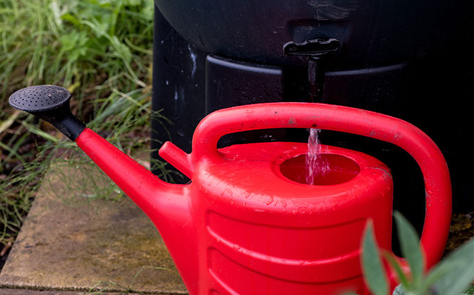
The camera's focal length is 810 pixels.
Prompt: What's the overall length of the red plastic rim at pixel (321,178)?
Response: ~11.6 centimetres.

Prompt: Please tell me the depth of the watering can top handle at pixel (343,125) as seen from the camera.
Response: ~105.3 centimetres.

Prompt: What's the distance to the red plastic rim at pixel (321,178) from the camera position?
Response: ~118.4 centimetres.

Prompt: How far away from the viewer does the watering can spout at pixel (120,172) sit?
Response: ~118.6 centimetres.

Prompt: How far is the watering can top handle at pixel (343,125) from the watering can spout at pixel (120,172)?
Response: ~34.3 centimetres.

